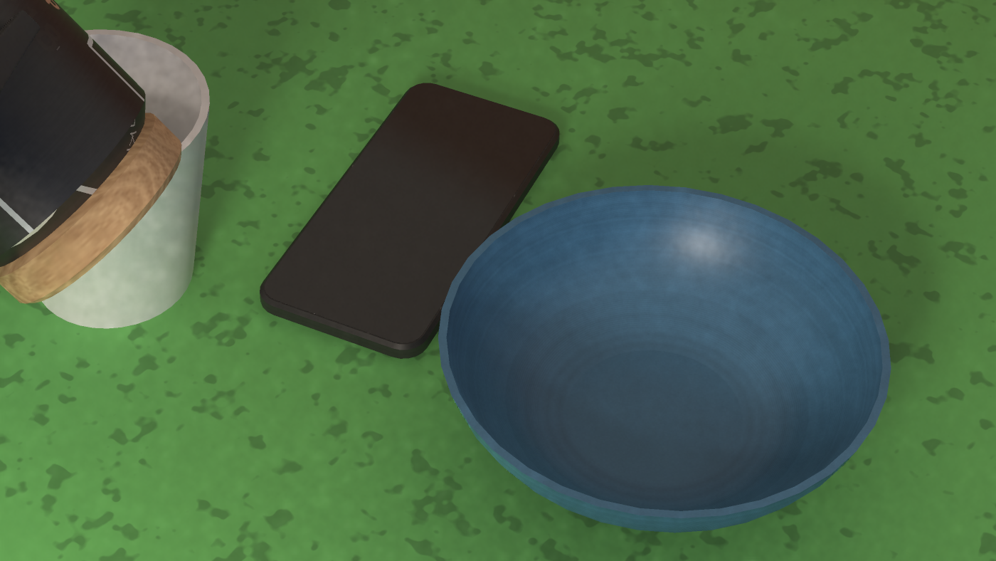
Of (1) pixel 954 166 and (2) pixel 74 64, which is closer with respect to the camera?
(2) pixel 74 64

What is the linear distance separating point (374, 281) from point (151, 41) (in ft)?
0.42

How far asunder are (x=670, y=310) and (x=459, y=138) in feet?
0.43

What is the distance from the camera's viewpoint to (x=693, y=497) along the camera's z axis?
28.37 inches

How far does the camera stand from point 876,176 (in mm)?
851

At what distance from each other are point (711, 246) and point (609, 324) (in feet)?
0.16

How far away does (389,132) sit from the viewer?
85.2 cm

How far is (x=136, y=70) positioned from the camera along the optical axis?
77.6cm

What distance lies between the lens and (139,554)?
704mm

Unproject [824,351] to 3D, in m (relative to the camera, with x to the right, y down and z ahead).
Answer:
(0.122, 0.027, 0.749)

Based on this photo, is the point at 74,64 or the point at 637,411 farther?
the point at 637,411

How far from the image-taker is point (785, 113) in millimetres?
879

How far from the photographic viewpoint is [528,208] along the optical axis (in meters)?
0.83

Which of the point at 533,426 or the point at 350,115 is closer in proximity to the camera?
the point at 533,426

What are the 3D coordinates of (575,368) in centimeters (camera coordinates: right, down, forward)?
(3.0, 3.4, 76.4)

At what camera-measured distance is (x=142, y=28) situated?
0.91 metres

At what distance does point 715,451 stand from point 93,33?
286mm
